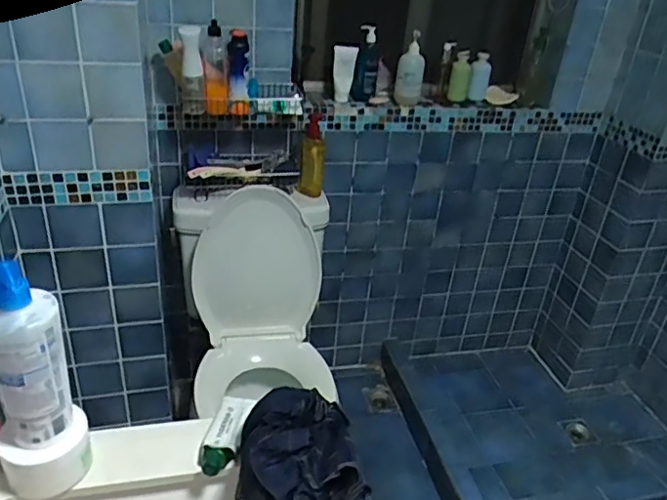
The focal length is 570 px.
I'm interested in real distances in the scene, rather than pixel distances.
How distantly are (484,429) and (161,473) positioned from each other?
1.398 m

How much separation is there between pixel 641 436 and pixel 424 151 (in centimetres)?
121.7

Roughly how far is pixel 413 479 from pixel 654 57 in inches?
53.64

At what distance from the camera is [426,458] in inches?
67.82

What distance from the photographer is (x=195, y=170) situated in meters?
1.426

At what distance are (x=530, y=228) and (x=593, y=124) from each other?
1.252 feet

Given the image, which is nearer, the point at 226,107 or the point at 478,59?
the point at 226,107

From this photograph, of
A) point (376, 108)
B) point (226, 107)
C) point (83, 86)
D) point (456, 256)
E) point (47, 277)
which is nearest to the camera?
point (83, 86)

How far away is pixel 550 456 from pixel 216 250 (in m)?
1.236

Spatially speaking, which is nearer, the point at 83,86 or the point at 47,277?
the point at 83,86

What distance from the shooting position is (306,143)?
1.535 m

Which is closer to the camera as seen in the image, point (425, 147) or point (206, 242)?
point (206, 242)

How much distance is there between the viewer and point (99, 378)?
1.326m

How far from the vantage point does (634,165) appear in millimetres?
1688

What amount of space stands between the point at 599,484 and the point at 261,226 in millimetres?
1223

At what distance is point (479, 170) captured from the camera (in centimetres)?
177.7

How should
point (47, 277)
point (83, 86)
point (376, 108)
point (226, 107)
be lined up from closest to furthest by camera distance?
point (83, 86) < point (47, 277) < point (226, 107) < point (376, 108)

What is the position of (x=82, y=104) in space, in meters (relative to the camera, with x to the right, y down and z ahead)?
(-0.452, -0.261, 1.017)

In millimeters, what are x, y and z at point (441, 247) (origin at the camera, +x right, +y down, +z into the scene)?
(367, -8, 1914)

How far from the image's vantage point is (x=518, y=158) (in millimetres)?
1771

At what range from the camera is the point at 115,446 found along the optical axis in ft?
2.220

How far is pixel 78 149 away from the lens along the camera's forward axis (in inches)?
41.47

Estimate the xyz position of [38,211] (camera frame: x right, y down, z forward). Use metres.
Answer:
(-0.568, -0.074, 1.088)
